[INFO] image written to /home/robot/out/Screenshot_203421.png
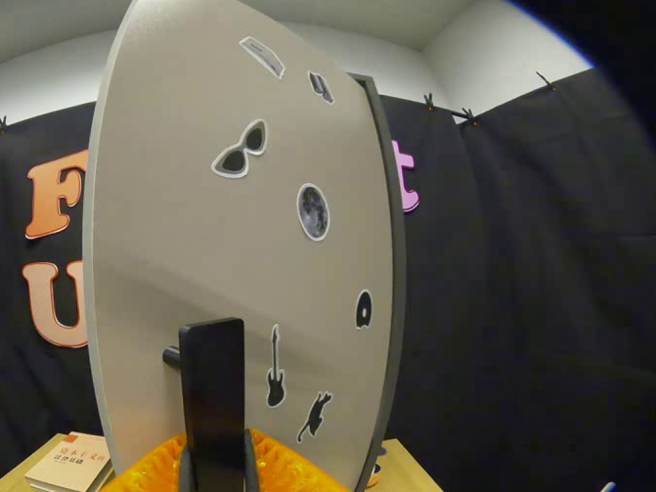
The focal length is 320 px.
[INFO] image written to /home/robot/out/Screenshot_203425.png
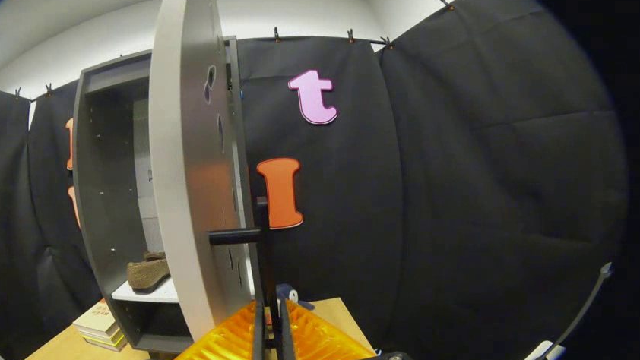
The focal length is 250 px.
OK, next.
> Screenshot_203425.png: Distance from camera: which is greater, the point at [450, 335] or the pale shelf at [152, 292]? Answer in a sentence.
The point at [450, 335] is the farther one.
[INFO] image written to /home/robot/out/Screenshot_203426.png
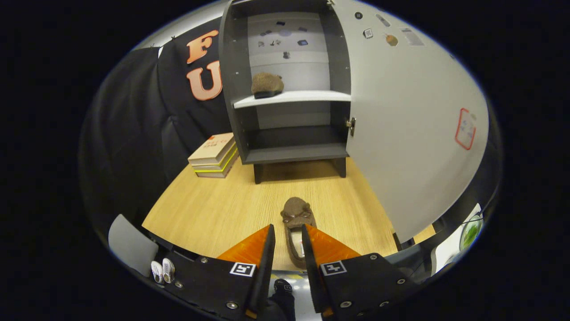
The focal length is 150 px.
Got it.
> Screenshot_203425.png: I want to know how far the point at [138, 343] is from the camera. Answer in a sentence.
Its depth is about 0.376 m.
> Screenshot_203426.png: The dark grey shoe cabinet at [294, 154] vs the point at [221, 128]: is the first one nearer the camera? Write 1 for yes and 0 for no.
1
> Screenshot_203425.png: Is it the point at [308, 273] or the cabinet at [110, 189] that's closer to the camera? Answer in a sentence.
I'd say the cabinet at [110, 189].
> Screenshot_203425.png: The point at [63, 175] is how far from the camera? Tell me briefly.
Looks like 0.682 m.
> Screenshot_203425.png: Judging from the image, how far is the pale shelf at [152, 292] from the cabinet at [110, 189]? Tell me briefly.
Somewhere around 0.320 m.
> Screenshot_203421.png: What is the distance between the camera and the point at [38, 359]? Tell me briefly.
Depth: 0.603 m.
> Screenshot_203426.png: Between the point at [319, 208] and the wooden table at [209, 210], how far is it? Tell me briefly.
~0.363 m
